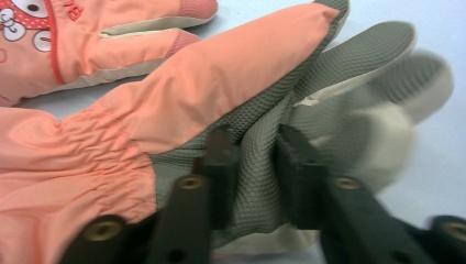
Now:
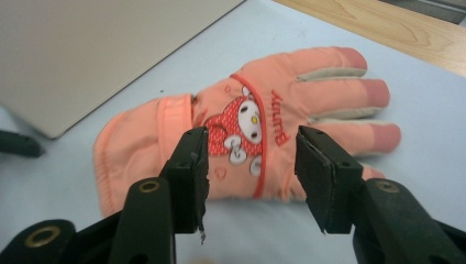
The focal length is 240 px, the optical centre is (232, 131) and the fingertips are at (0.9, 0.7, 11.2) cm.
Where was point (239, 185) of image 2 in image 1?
[28, 64]
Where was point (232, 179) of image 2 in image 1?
[16, 59]
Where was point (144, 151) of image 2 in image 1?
out of view
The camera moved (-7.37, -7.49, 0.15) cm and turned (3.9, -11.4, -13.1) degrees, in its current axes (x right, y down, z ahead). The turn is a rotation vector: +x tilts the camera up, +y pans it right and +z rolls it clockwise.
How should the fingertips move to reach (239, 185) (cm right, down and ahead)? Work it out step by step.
Same point in image 1: (28, 64)
Lens distortion: small
Without the rotation = (28, 64) rotated by (-3.9, 11.4, 13.1) degrees = (117, 55)
Shift in y = 55 - 185 = -130 px
Pixels from centre = 55 - 131 = -76 px
Depth = (focal length * move down - pixels from centre * move ahead) / shift = (240 * (-7.49) - (-76) * 0.15) / (-130) = (-1797.6 - (-11.4)) / (-130) = -1786.2 / (-130) = 13.7 cm
Right of the camera = (x - centre x) * depth / focal length = (239 - 232) * 13.7 / 240 = 0.4 cm
Down from the camera = (y - centre y) * depth / focal length = (185 - 131) * 13.7 / 240 = 3.1 cm
Offset = (right, down, depth) - fingertips = (0.4, 3.1, 13.7) - (0.9, 0.7, 11.2) = (-0.5, 2.4, 2.5) cm
Between the fingers? no
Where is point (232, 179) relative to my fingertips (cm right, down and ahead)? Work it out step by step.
Same point in image 1: (16, 59)
Lens distortion: small
Without the rotation = (16, 59) rotated by (-3.9, 11.4, 13.1) degrees = (109, 50)
Shift in y = 50 - 179 = -129 px
Pixels from centre = 50 - 131 = -81 px
Depth = (focal length * move down - pixels from centre * move ahead) / shift = (240 * (-7.49) - (-81) * 0.15) / (-129) = (-1797.6 - (-12.15)) / (-129) = -1785.45 / (-129) = 13.8 cm
Right of the camera = (x - centre x) * depth / focal length = (232 - 232) * 13.8 / 240 = 0.0 cm
Down from the camera = (y - centre y) * depth / focal length = (179 - 131) * 13.8 / 240 = 2.8 cm
Offset = (right, down, depth) - fingertips = (0.0, 2.8, 13.8) - (0.9, 0.7, 11.2) = (-0.9, 2.1, 2.6) cm
Between the fingers? no
